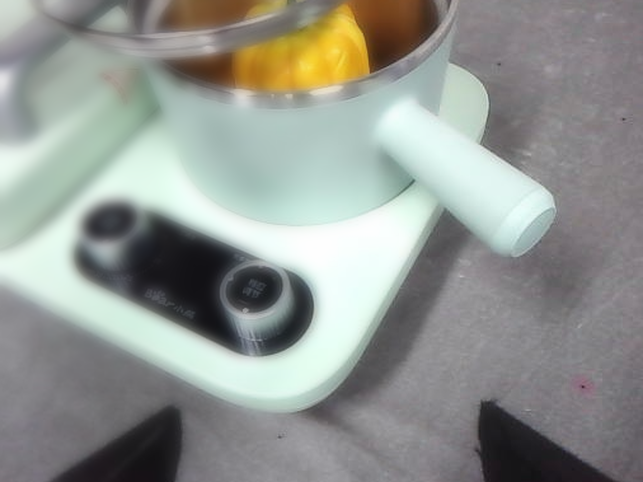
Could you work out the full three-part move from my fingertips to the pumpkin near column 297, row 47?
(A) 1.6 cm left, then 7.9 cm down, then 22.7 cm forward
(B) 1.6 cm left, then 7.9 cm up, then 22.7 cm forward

B

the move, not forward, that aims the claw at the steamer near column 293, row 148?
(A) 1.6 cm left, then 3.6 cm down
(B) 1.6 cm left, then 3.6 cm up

B

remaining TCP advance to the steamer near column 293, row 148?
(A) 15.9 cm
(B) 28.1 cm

A

